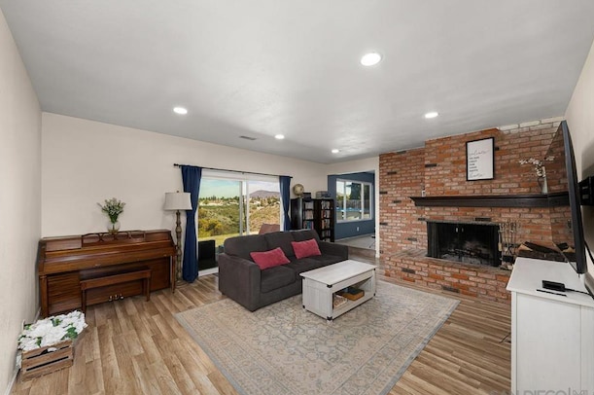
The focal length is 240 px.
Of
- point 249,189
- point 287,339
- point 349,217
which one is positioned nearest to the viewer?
point 287,339

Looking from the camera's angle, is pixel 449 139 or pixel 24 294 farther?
pixel 449 139

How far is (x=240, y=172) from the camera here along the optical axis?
5075mm

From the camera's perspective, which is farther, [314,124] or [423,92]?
[314,124]

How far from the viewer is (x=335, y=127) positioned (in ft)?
12.1

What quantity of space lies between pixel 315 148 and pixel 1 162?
428 centimetres

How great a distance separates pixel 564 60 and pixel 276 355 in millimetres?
3467

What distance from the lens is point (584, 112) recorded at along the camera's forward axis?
209 cm

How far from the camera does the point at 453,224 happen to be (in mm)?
4104

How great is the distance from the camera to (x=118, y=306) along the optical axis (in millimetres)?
3072

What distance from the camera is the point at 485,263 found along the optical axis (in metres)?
3.82

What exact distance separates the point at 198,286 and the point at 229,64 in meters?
3.36

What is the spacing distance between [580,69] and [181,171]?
5.05 meters

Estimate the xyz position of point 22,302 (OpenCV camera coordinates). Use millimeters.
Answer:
(-2477, 945, 2112)

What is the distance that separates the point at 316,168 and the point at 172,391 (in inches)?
231

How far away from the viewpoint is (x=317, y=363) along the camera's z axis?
202 cm

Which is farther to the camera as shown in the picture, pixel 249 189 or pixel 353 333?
pixel 249 189

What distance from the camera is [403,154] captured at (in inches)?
209

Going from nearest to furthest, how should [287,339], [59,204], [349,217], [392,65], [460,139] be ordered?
[392,65] < [287,339] < [59,204] < [460,139] < [349,217]

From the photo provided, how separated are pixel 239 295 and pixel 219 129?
2.50 meters

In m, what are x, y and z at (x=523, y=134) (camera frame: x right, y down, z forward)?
(3.32, -0.92, 3.49)

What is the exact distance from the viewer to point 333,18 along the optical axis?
150 centimetres

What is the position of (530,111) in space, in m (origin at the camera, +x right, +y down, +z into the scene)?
(2.96, -1.09, 3.03)
